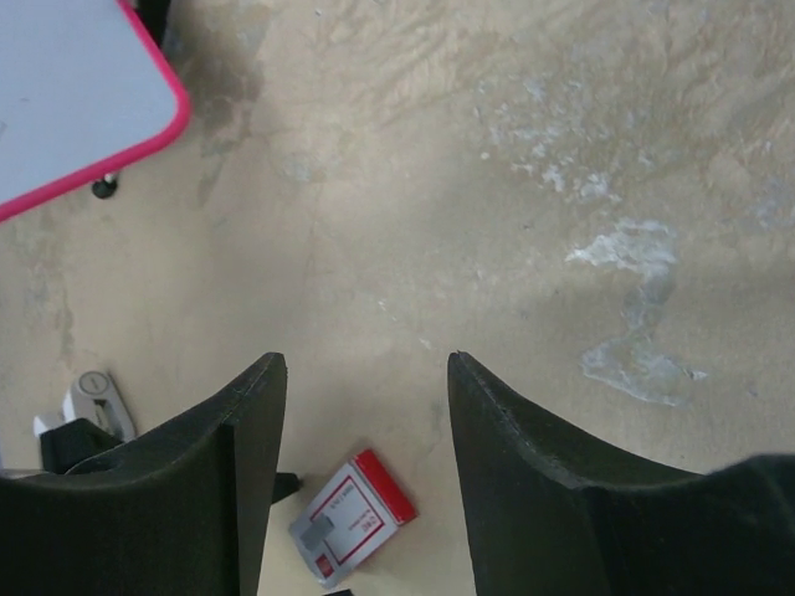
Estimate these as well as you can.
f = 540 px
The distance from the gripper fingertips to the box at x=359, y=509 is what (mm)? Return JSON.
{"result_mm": 120}
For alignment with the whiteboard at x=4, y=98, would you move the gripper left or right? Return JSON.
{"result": "left"}
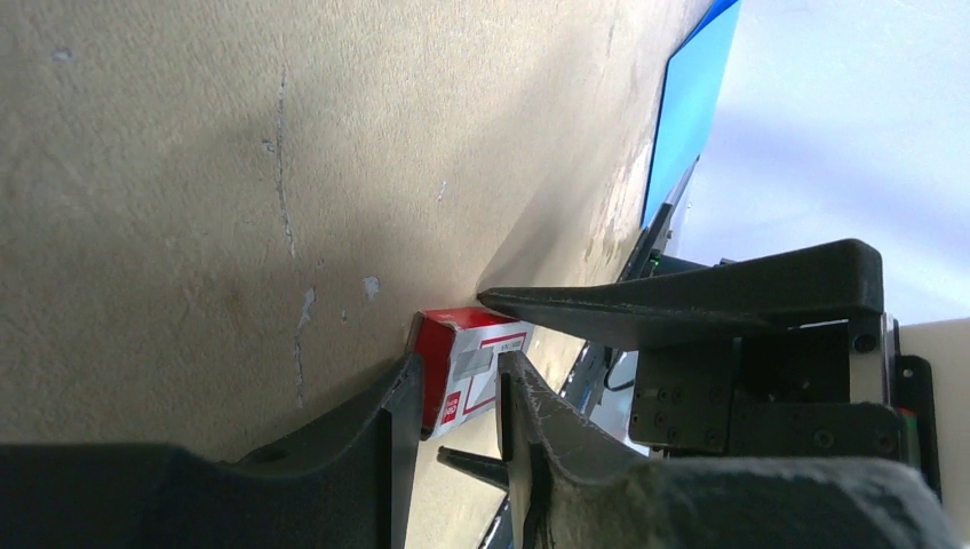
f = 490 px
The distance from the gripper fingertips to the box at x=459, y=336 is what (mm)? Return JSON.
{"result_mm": 9}
